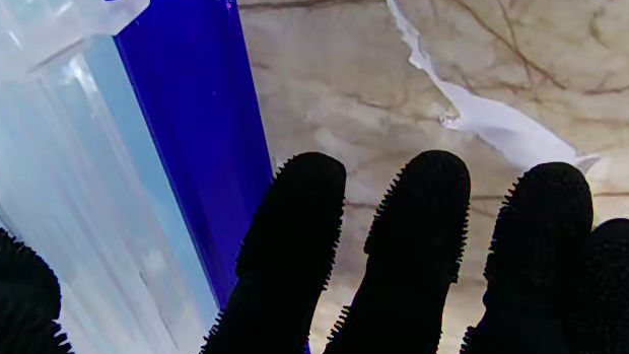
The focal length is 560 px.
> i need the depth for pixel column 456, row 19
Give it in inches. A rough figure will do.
5
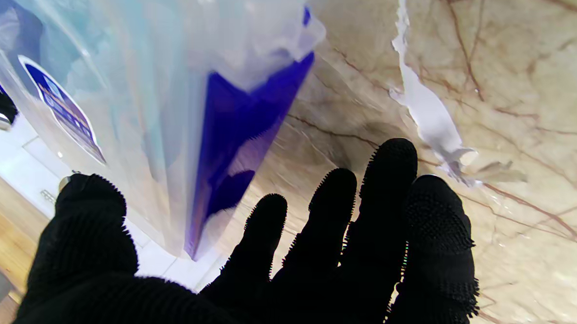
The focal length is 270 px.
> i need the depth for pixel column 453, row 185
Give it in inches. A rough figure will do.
5
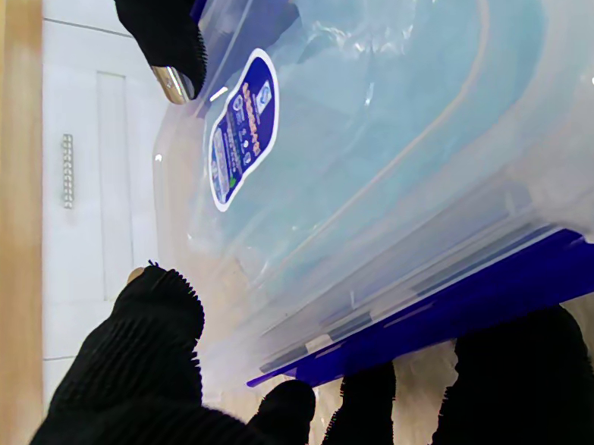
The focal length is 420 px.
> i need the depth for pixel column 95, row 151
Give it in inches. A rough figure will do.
18
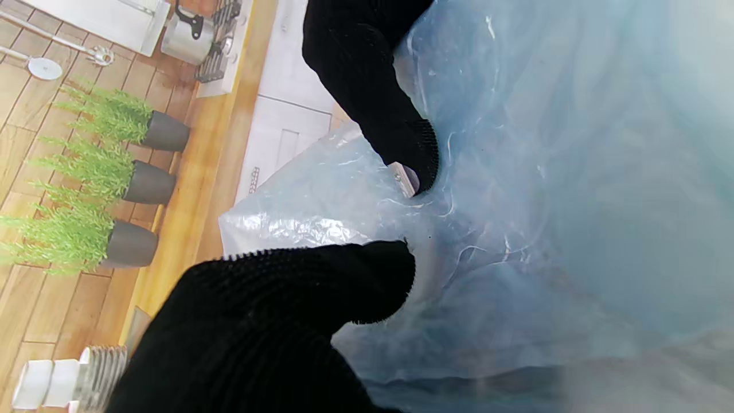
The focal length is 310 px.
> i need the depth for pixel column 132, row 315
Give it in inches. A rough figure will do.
14
